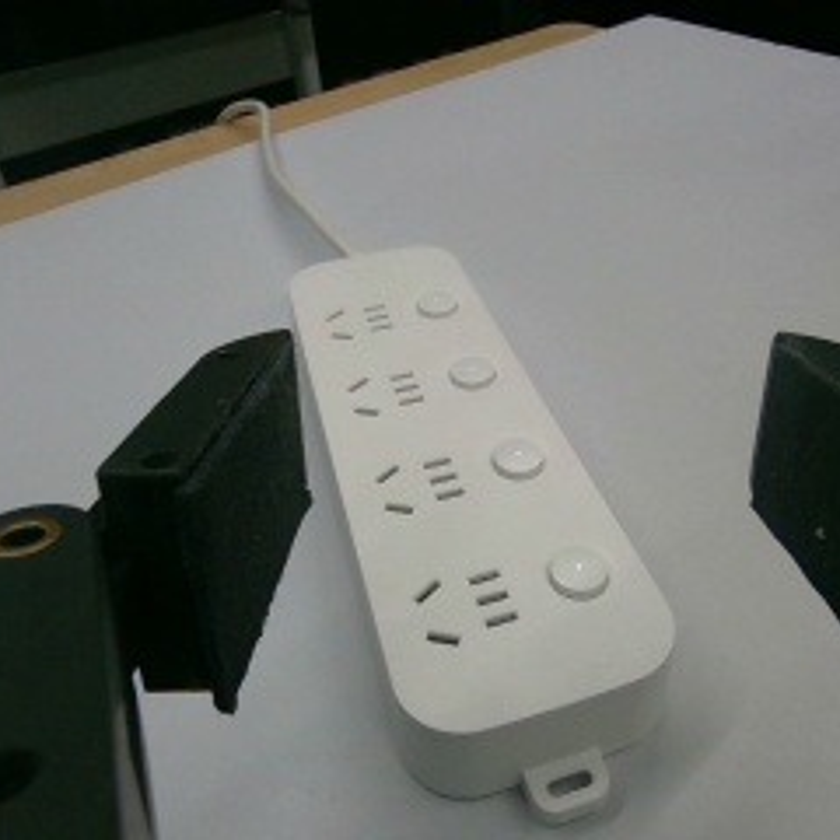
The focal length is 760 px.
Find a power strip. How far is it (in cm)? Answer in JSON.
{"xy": [523, 624], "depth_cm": 18.0}
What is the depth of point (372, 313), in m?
0.279
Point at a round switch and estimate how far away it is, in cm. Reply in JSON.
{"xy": [575, 568], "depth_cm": 19.0}
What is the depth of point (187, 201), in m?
0.423
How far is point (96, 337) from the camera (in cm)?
32.5
